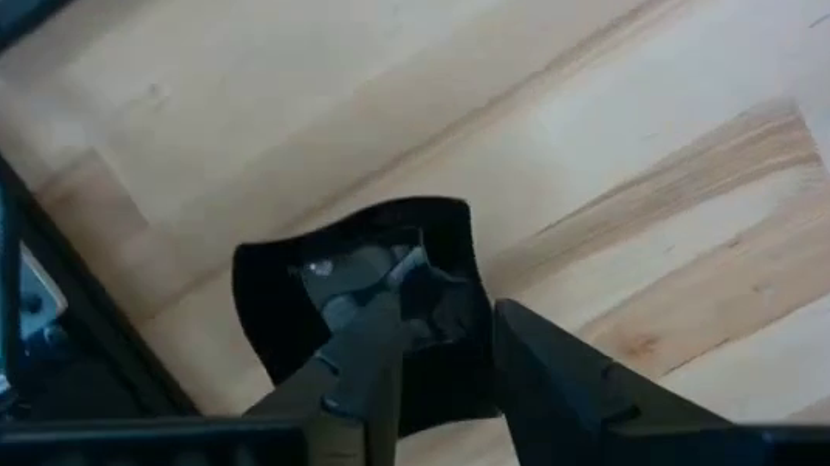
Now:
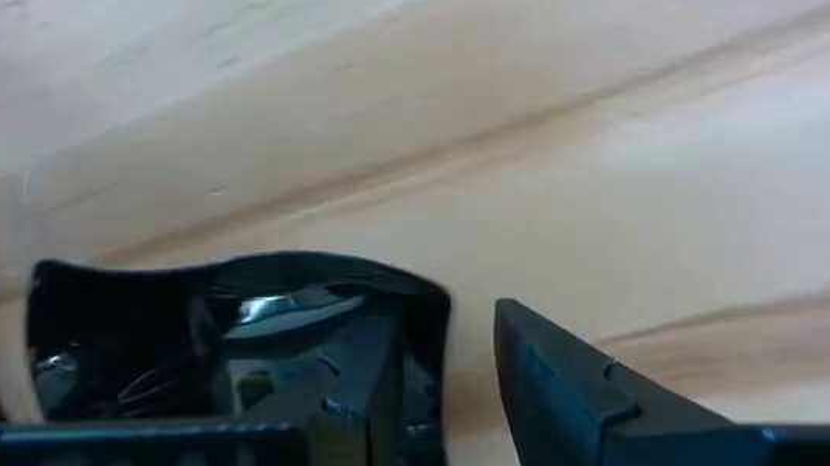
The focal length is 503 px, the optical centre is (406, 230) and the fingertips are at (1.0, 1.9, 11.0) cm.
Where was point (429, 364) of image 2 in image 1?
[463, 266]
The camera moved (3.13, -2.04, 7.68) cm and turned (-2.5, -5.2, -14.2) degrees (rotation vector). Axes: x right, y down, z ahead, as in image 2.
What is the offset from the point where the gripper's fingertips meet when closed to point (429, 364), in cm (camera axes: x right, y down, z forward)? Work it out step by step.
Same point in image 1: (463, 266)
Lens distortion: small
Corrected for the turn = (463, 266) rotated by (2.5, 5.2, 14.2) degrees = (501, 263)
Shift in y = 263 - 364 = -101 px
Pixels from centre = 263 - 230 = 33 px
Depth = (focal length × move down - pixels from centre × move ahead) / shift = (503 × (-2.04) - 33 × 7.68) / (-101) = (-1026.12 - 253.44) / (-101) = -1279.56 / (-101) = 12.7 cm
Right of the camera = (x - centre x) × depth / focal length = (429 - 406) × 12.7 / 503 = 0.6 cm
Down from the camera = (y - centre y) × depth / focal length = (364 - 230) × 12.7 / 503 = 3.4 cm
From the fingertips = (right, down, depth) - fingertips = (0.6, 3.4, 12.7) - (1.0, 1.9, 11.0) = (-0.4, 1.5, 1.7) cm
Is that point where the fingertips would close? no
